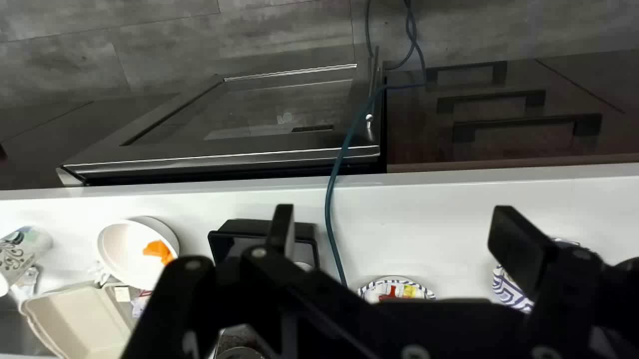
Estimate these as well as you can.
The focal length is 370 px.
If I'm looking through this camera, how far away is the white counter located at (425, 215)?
54.9 centimeters
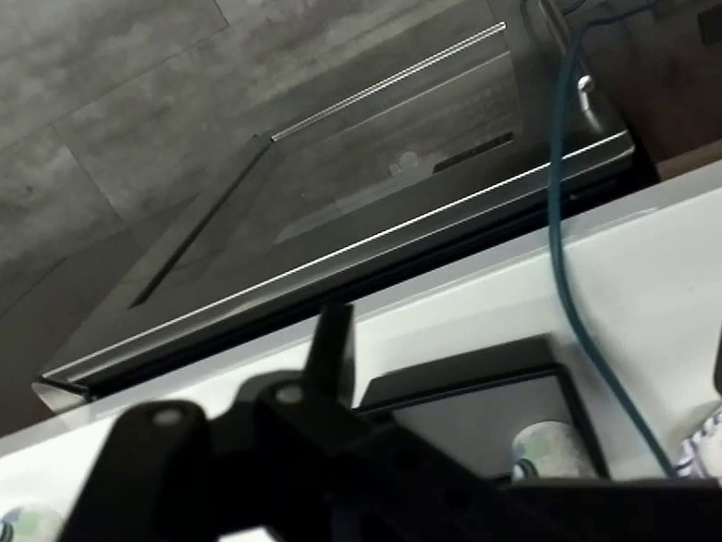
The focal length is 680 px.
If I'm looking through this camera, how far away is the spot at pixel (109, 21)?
136.6 centimeters
